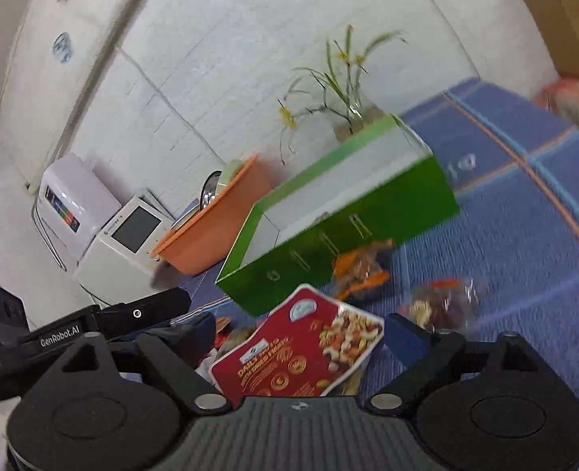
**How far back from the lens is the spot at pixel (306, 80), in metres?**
0.606 metres

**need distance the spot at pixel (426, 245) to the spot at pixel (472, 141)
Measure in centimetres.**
18.6 centimetres

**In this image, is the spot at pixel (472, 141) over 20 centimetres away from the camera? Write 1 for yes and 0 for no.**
1

